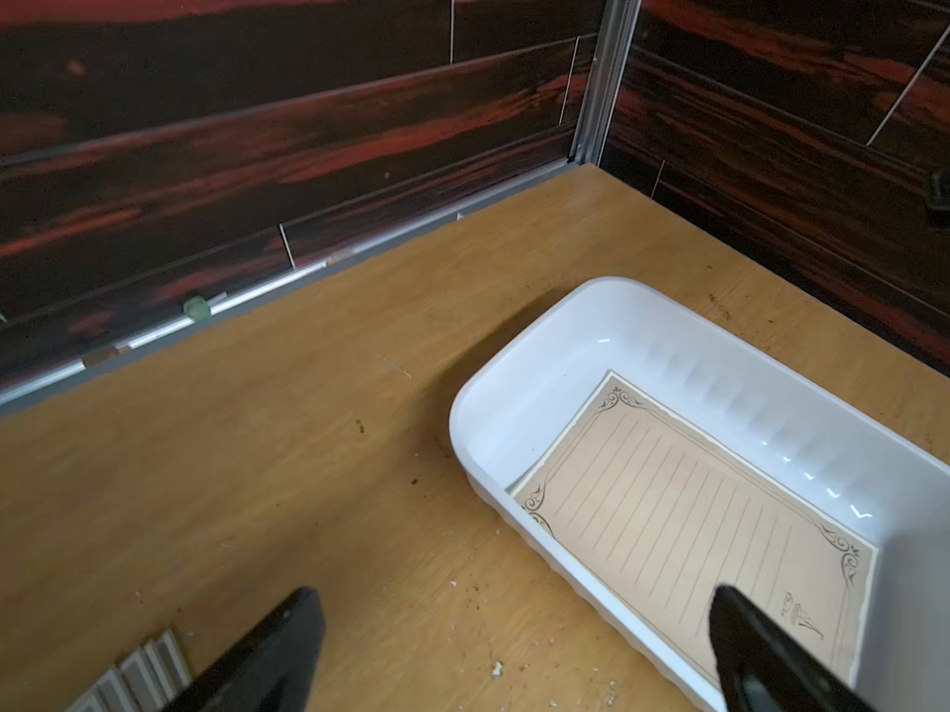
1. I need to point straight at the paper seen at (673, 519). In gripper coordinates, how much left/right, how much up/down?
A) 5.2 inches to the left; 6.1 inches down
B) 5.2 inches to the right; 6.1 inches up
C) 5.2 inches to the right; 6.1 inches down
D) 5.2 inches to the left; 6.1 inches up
C) 5.2 inches to the right; 6.1 inches down
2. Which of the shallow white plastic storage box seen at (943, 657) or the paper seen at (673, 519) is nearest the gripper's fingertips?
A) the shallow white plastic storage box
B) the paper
B) the paper
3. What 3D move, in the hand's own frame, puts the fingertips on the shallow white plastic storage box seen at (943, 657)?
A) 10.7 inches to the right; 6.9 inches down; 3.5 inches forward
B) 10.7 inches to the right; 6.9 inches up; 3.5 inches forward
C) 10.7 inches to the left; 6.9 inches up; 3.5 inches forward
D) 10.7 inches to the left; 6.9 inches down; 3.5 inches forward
A) 10.7 inches to the right; 6.9 inches down; 3.5 inches forward
